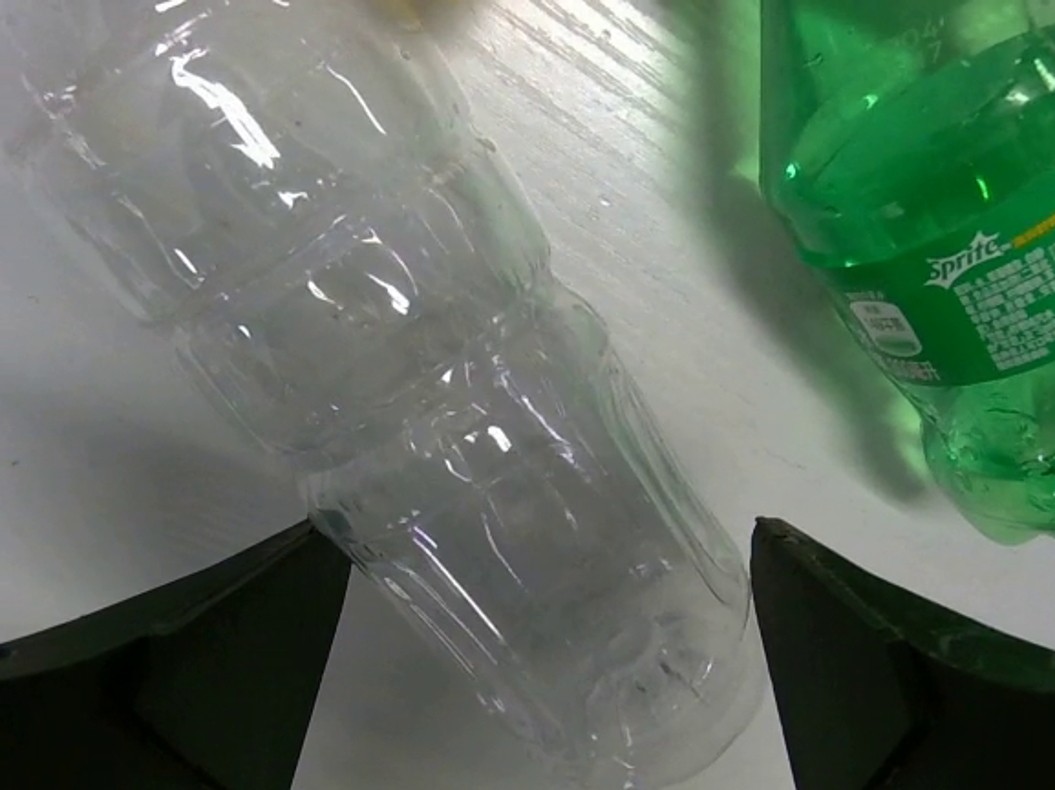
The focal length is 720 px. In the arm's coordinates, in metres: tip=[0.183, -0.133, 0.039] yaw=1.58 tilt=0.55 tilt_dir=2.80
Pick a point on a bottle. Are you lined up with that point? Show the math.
Bottle: pixel (269, 172)
Going straight down, the gripper lands at: (532, 490)
Error right in the image ≈ -0.048 m
Error up in the image ≈ 0.069 m
Image right, in the arm's axes = (cos(yaw), sin(yaw)) = (cos(1.58), sin(1.58)) = (-0.009, 1.000)
Image up, in the arm's axes = (-sin(yaw), cos(yaw)) = (-1.000, -0.009)
Move = error right · image right + error up · image up = -0.048 · (-0.009, 1.000) + 0.069 · (-1.000, -0.009) = (-0.069, -0.049) m
Target = tip + move = (0.183, -0.133) + (-0.069, -0.049) = (0.114, -0.182) m
Distance to move = √((-0.069)² + (-0.049)²) = 0.085 m
Lined up (within 0.02 m)? 0.085 ≥ 0.02, so no
